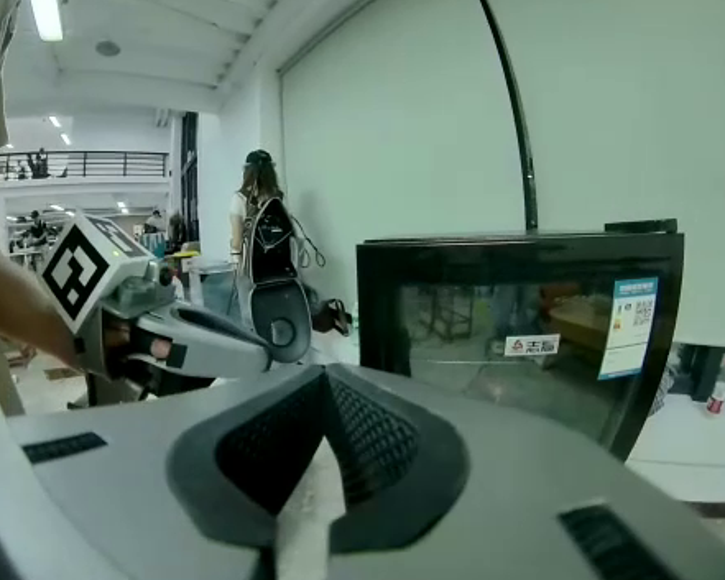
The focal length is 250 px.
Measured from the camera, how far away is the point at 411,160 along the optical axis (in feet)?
3.747

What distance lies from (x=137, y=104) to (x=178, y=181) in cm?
394.2

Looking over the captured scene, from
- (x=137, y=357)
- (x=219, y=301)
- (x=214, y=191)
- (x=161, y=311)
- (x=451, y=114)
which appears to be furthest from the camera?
(x=214, y=191)

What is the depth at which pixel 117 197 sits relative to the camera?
4223 millimetres

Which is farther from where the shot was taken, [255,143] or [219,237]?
[219,237]

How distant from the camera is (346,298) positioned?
1673 millimetres

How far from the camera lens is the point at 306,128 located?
1580 millimetres

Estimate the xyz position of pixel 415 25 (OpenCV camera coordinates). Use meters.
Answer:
(0.341, -1.362, 0.869)

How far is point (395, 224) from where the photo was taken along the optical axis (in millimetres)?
1300

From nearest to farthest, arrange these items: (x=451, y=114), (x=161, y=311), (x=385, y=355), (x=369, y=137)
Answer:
(x=161, y=311) < (x=385, y=355) < (x=451, y=114) < (x=369, y=137)

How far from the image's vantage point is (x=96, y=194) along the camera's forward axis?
3.831 metres

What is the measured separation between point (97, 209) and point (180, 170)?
2487mm

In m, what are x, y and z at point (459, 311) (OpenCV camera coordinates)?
(0.100, 0.023, 0.256)

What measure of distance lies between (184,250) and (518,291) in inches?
179.60

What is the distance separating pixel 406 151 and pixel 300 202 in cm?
98.1

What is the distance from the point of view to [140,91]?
4.825 ft

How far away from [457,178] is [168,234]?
610.7cm

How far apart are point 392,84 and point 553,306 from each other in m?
1.402

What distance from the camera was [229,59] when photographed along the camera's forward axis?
1596 millimetres

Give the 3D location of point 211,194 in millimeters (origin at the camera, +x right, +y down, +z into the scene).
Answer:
(-1957, -1198, 2687)

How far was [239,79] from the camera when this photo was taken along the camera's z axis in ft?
5.741

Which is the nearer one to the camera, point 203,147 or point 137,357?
point 137,357

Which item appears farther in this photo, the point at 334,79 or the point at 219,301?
the point at 219,301
